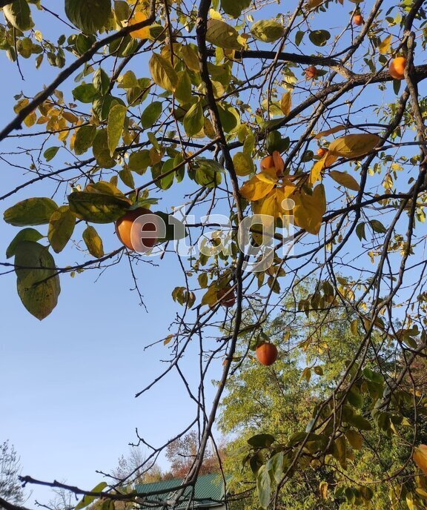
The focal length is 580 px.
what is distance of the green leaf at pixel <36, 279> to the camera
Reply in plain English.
Looks like 86.5 cm.
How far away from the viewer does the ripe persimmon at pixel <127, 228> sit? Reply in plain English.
98.9 cm.
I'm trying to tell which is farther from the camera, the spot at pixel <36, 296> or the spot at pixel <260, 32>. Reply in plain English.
The more distant is the spot at pixel <260, 32>.
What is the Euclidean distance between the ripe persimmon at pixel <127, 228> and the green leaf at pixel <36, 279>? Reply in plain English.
I get 19.0 cm.
